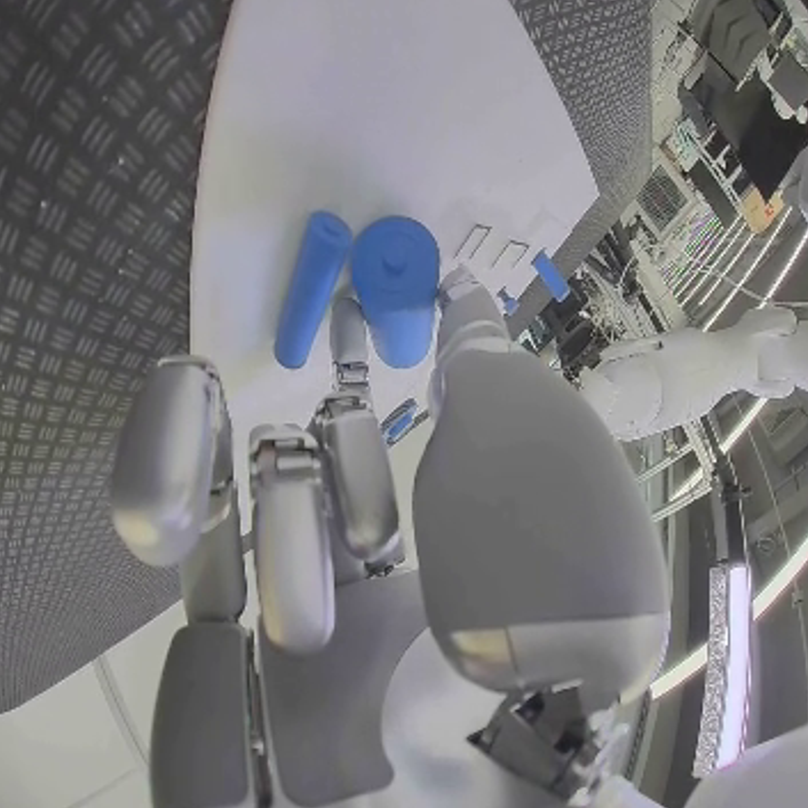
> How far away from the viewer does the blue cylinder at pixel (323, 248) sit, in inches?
3.6in
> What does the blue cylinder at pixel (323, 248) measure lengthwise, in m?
0.053m
